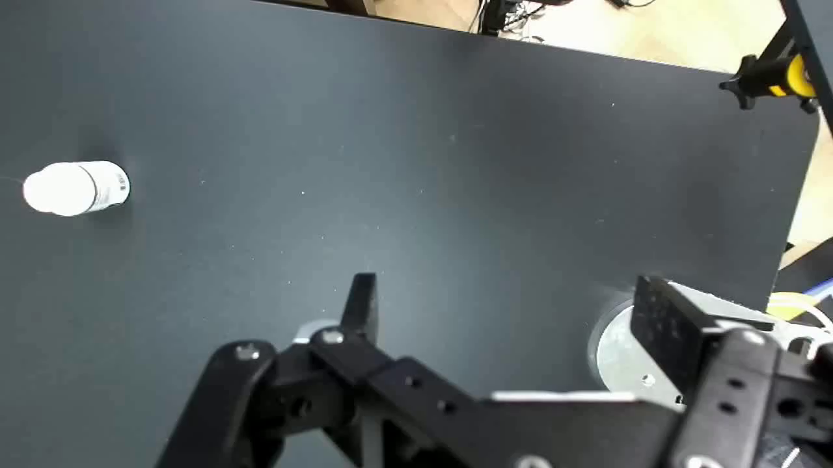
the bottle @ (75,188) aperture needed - 0.057 m
